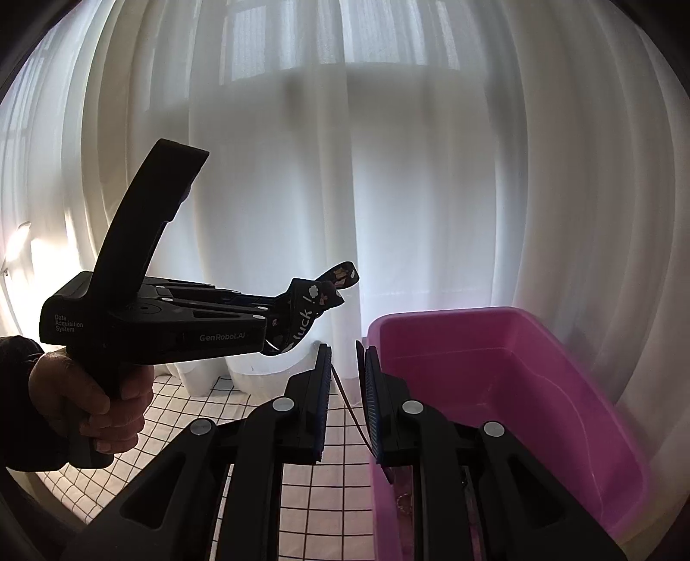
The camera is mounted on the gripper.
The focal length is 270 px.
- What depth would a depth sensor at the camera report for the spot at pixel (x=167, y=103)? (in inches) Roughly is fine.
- 12 inches
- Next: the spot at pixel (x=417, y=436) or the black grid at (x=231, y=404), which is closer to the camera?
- the spot at pixel (x=417, y=436)
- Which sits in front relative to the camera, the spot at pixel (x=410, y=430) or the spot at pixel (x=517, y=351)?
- the spot at pixel (x=410, y=430)
